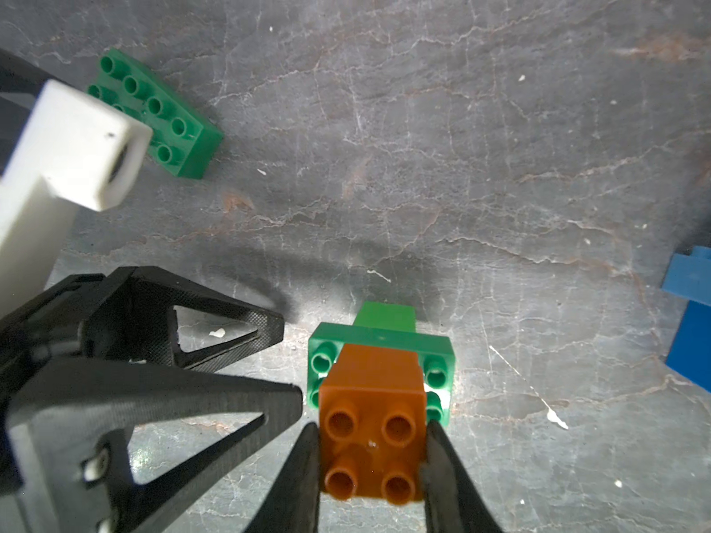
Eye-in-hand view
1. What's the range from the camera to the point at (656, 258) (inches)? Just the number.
5.9
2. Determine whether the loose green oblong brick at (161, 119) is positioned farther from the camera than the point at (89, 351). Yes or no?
yes
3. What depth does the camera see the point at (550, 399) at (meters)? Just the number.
0.174
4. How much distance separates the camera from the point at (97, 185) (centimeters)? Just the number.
9.8
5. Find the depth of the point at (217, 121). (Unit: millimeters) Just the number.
182
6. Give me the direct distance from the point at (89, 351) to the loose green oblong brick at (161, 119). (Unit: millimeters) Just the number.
118
